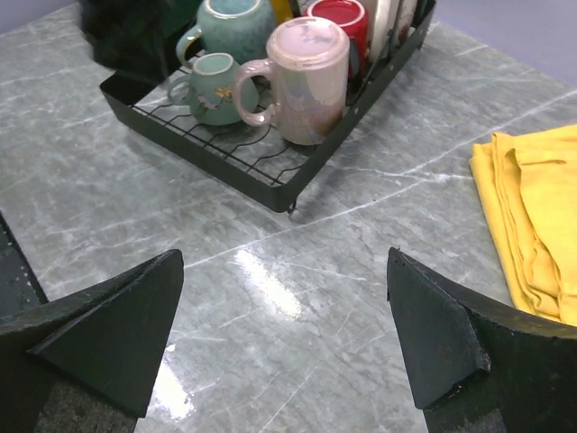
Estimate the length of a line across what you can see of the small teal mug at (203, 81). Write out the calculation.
True span ≈ 8.1 cm
Edge pixels: (203, 56), (204, 123)
Span in pixels = √((204 - 203)² + (123 - 56)²) = 67 px
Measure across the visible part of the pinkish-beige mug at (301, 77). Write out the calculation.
True span ≈ 10.3 cm
Edge pixels: (258, 59), (345, 96)
Span in pixels = √((345 - 258)² + (96 - 59)²) = 95 px
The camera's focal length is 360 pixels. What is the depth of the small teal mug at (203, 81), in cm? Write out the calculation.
Depth = focal length · true span / span in pixels = 360 · 8.1 / 67 = 43.5 cm
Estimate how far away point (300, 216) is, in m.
0.417
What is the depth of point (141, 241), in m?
0.409
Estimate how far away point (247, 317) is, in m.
0.359
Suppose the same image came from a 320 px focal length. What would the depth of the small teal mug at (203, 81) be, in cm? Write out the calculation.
Depth = focal length · true span / span in pixels = 320 · 8.1 / 67 = 38.7 cm
